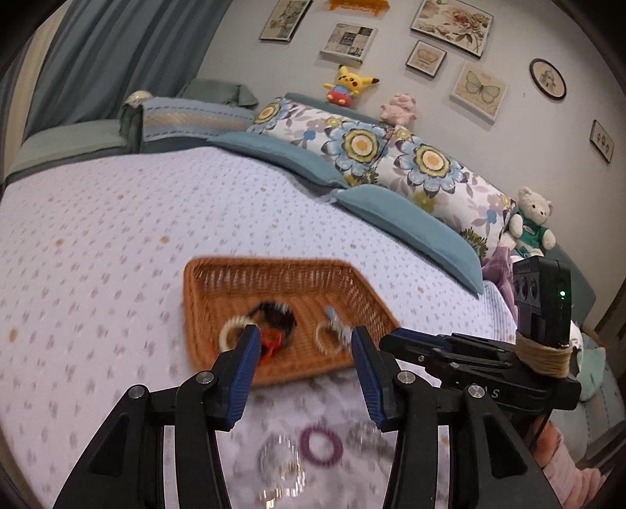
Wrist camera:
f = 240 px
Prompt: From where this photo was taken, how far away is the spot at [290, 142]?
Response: about 101.1 centimetres

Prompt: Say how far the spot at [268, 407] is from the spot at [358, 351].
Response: about 19.3 centimetres

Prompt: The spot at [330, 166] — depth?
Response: about 87.0 centimetres

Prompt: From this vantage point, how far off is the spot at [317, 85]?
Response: about 119.5 centimetres

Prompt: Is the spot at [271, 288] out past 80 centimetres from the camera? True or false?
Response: false

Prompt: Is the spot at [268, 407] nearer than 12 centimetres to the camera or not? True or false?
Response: false

